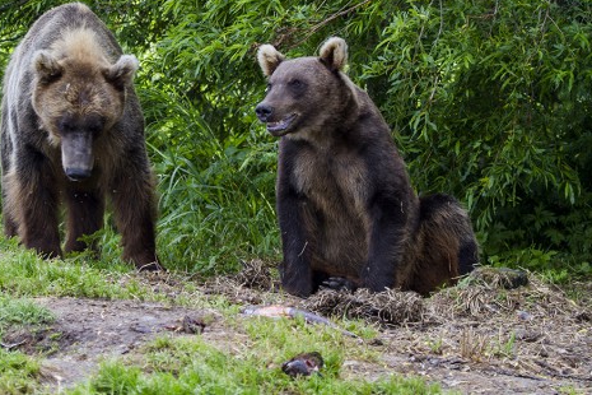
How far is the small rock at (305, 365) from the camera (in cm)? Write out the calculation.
Edges: (281, 370), (323, 359)
Physical span ≈ 17.5 cm
Apparent span = √((323 − 281)² + (370 − 359)²) = 43 px
Focal length ≈ 2330 px
Depth = focal length × physical span ÷ apparent span = 2330 × 17.5 ÷ 43 = 948.3 cm
